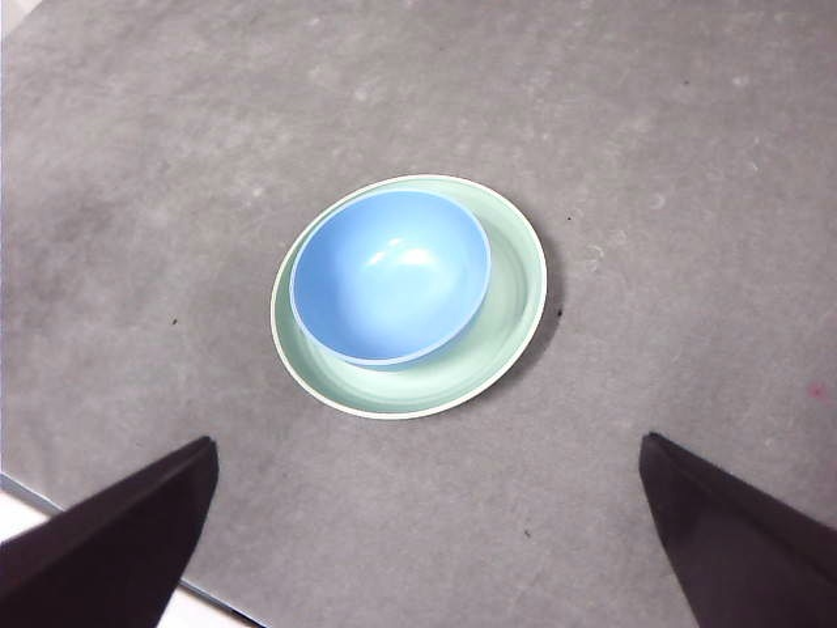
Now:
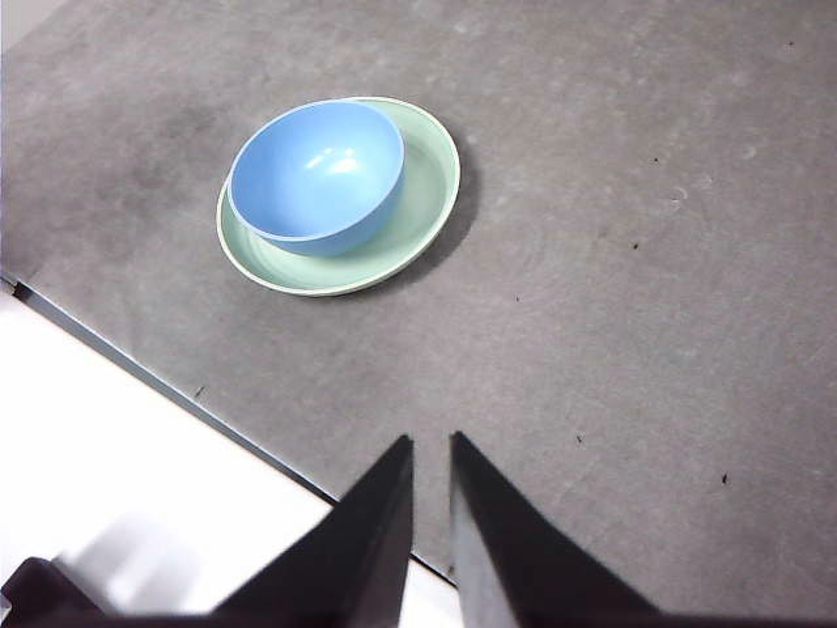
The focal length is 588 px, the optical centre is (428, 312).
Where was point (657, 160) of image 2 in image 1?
[570, 218]
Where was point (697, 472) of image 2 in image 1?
[649, 555]
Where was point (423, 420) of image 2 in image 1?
[365, 533]
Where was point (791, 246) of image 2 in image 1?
[711, 297]
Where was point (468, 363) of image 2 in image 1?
[406, 461]
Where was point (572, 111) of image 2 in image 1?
[481, 174]
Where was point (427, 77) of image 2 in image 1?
[332, 150]
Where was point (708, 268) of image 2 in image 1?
[633, 330]
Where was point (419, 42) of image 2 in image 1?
[320, 113]
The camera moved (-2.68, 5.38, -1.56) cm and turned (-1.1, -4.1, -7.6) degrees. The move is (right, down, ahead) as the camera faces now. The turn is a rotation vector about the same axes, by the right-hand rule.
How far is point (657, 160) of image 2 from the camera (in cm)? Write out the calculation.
Match in image 1: (570, 218)
Lens distortion: small
Without the rotation = (570, 218) rotated by (1.1, 4.1, 7.6) degrees = (628, 227)
Parallax in y = 227 - 160 = 67 px
Pixels from centre = 227 - 312 = -85 px
Depth = (focal length * move down - pixels from centre * move ahead) / parallax = (588 * 5.38 - (-85) * (-1.56)) / 67 = (3163.44 - 132.6) / 67 = 3030.84 / 67 = 45.2 cm
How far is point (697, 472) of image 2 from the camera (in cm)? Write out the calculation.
Match in image 1: (649, 555)
Lens distortion: small
Without the rotation = (649, 555) rotated by (1.1, 4.1, 7.6) degrees = (662, 579)
Parallax in y = 579 - 472 = 107 px
Pixels from centre = 579 - 312 = 267 px
Depth = (focal length * move down - pixels from centre * move ahead) / parallax = (588 * 5.38 - 267 * (-1.56)) / 107 = (3163.44 - (-416.52)) / 107 = 3579.96 / 107 = 33.5 cm
